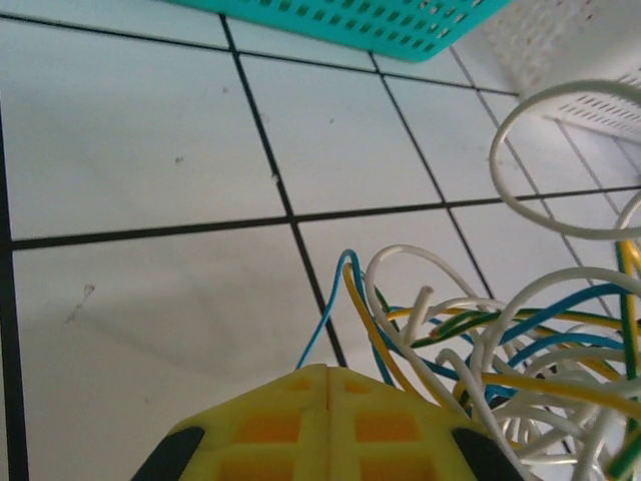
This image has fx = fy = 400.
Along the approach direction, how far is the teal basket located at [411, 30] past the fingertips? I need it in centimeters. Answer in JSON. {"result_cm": 20.6}
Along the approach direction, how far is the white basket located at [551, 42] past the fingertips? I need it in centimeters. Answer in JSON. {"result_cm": 26.7}
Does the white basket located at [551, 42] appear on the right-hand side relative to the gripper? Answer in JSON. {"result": true}
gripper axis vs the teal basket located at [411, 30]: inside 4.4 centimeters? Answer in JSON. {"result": false}
